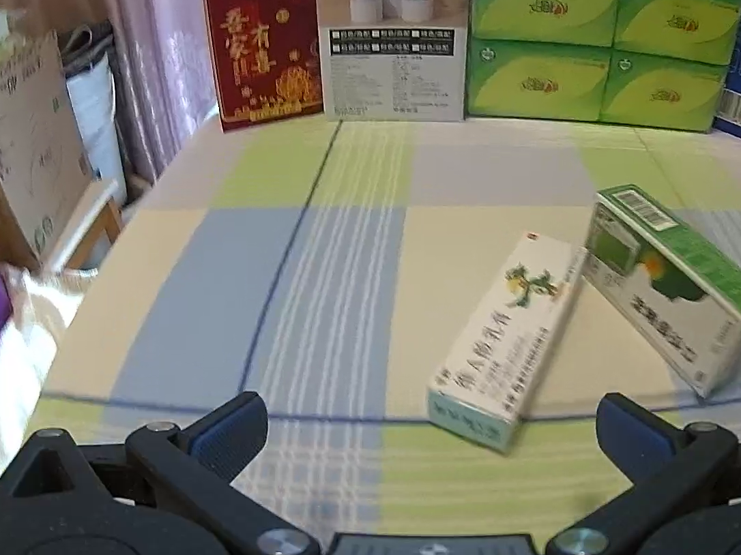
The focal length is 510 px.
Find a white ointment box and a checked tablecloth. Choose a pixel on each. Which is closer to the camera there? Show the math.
White ointment box: pixel (501, 337), depth ≈ 22.9 cm
Checked tablecloth: pixel (321, 263), depth ≈ 30.9 cm
Depths: 22.9 < 30.9
Closer to the camera: white ointment box
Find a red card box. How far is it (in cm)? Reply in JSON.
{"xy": [261, 38], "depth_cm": 39.6}
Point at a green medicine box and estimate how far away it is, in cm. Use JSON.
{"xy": [675, 283], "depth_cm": 23.2}
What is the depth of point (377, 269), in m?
0.305
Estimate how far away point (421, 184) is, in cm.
37.7
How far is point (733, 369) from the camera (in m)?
0.245
